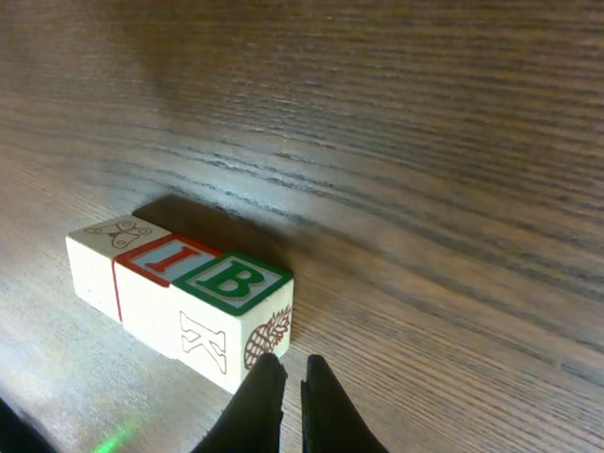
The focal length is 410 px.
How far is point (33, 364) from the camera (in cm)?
33.8
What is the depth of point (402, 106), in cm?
10.2
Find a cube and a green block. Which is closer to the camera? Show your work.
Cube: at (101, 240), depth ≈ 15.6 cm
Green block: at (235, 281), depth ≈ 13.1 cm
Comparison: 13.1 < 15.6
Answer: green block
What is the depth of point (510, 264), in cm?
9.9
